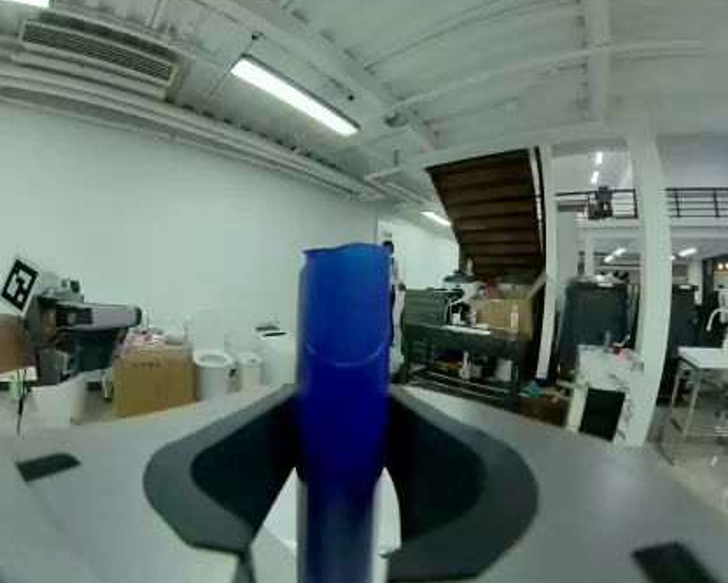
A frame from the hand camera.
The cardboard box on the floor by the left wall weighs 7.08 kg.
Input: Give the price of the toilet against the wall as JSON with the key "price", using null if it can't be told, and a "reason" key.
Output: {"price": null, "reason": "The photo doesn't show what the toilet costs."}
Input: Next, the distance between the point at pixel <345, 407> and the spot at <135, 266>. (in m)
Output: 2.77 m
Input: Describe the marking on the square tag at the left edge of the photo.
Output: A black-and-white square code pattern
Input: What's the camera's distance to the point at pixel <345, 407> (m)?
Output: The depth is 0.10 m.
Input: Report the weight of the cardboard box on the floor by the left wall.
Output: 7.08 kg
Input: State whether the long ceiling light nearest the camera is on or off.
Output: The long ceiling light is on.
